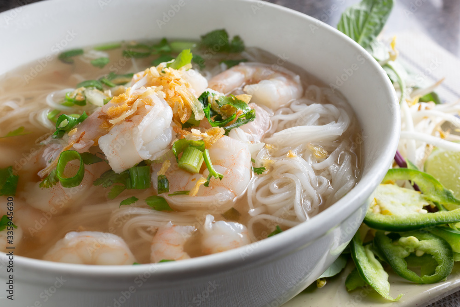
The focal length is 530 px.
How far should the jaws open to grab the sliced jalapeño pepper @ (413, 250)?
=> Approximately 2.6 centimetres
Could you tell me how far apart the chopped herb @ (222, 42) and the cooked shrimp @ (217, 189) really are?
=> Approximately 15.9 centimetres
The sliced jalapeño pepper @ (413, 250), length end to end?
=> Approximately 4.2 centimetres
Measure the straight-line distance from the sliced green onion @ (210, 168) to the sliced jalapeño pepper @ (413, 250).
=> Approximately 11.3 centimetres
What size is the chopped herb @ (222, 42) along its longest edge?
=> Approximately 3.2 centimetres
Which of the sliced green onion @ (210, 168) and the chopped herb @ (222, 42) is at the front, depth-wise?
=> The sliced green onion
